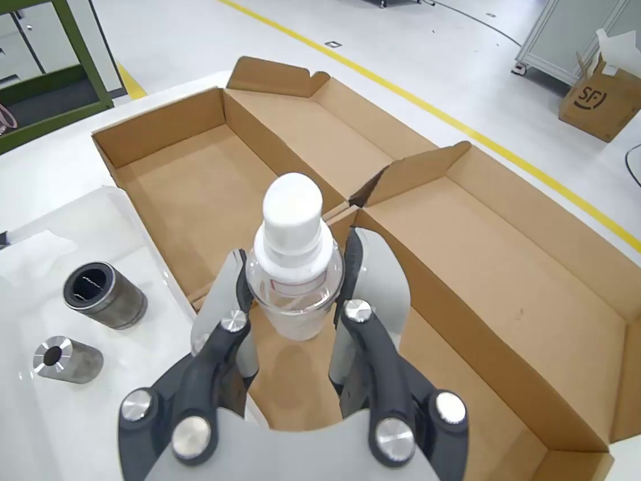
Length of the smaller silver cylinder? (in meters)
roughly 0.060 meters
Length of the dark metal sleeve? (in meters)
roughly 0.082 meters
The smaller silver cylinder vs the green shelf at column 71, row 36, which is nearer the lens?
the smaller silver cylinder
